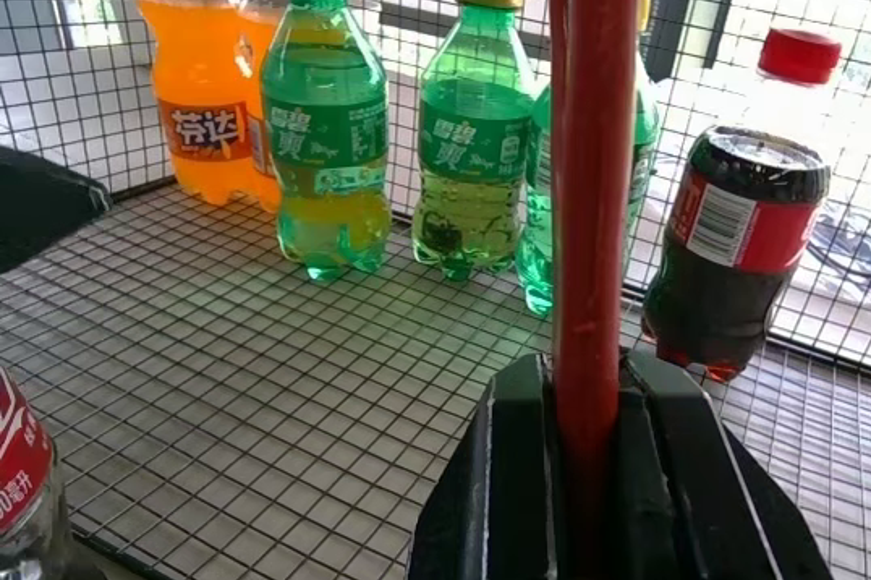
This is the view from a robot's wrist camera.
Figure out the length of the cap at 797,55. No need to be exact.
Answer: 29 millimetres.
Could you estimate how far the cap at 797,55 is from the camera? No need to be exact.
Answer: 253 millimetres.
check: width of the cap at 797,55 < 9 millimetres? (Y/N)
Answer: N.
